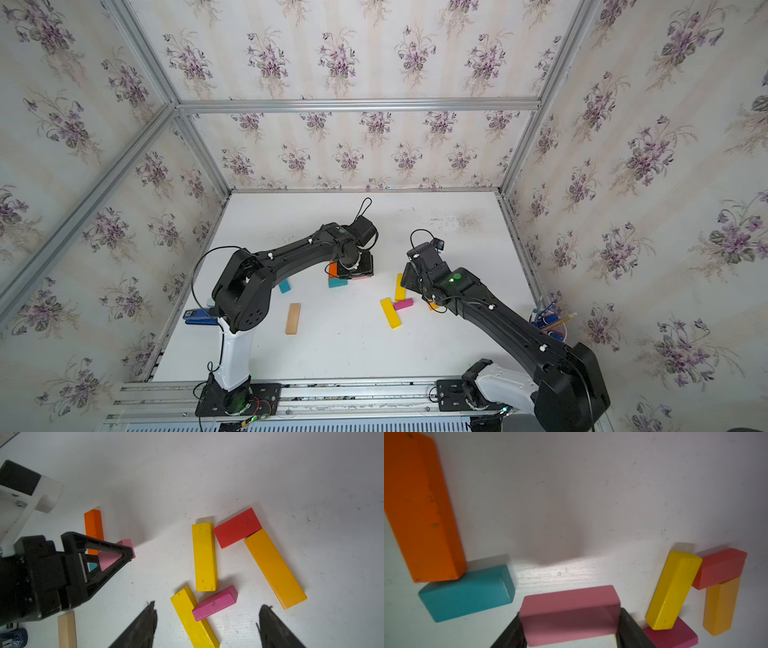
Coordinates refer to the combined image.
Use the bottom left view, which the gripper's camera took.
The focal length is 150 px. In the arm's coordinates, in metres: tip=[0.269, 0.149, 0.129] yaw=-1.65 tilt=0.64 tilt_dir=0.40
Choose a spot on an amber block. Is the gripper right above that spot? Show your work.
Amber block: pixel (275, 568)
Where the gripper would land: (235, 575)
Offset right in the picture ≈ 0.052 m
Offset up in the picture ≈ 0.013 m
Picture right, in the arm's axes = (cos(yaw), sin(yaw)) = (cos(-1.65), sin(-1.65)) = (-0.079, -0.997)
Picture up, in the arm's axes = (-sin(yaw), cos(yaw)) = (0.997, -0.079)
Move = offset right × picture right + offset up × picture up = 0.052 × (-0.079, -0.997) + 0.013 × (0.997, -0.079) = (0.009, -0.053) m
Goal = tip + move = (0.269, 0.149) + (0.009, -0.053) = (0.278, 0.096) m
Length of the move = √(0.009² + (-0.053)²) = 0.054 m
Lined up (within 0.02 m)? 0.054 ≥ 0.02, so no
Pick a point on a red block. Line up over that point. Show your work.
Red block: pixel (238, 527)
Where the gripper would land: (235, 575)
Offset right in the picture ≈ 0.007 m
Offset up in the picture ≈ 0.062 m
Picture right, in the arm's axes = (cos(yaw), sin(yaw)) = (cos(-1.65), sin(-1.65)) = (-0.079, -0.997)
Picture up, in the arm's axes = (-sin(yaw), cos(yaw)) = (0.997, -0.079)
Move = offset right × picture right + offset up × picture up = 0.007 × (-0.079, -0.997) + 0.062 × (0.997, -0.079) = (0.061, -0.012) m
Goal = tip + move = (0.269, 0.149) + (0.061, -0.012) = (0.330, 0.137) m
Length of the move = √(0.061² + (-0.012)²) = 0.062 m
Lined up before the move (within 0.02 m)? 0.062 ≥ 0.02, so no
